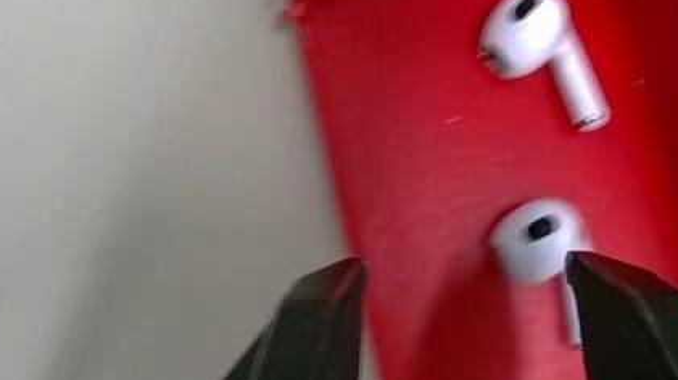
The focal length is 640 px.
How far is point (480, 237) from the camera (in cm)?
14.5
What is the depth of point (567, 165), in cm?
15.2
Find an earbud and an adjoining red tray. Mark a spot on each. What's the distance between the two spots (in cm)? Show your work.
Earbud: pixel (529, 34), depth ≈ 14.3 cm
Adjoining red tray: pixel (440, 147), depth ≈ 14.7 cm
Difference in the image plane ≈ 3.2 cm
Depth difference = 14.7 − 14.3 = 0.4 cm
Distance = √(difference in the image plane² + depth difference²) = √(3.2² + 0.4²) = 3.2 cm
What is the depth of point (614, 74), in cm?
15.6
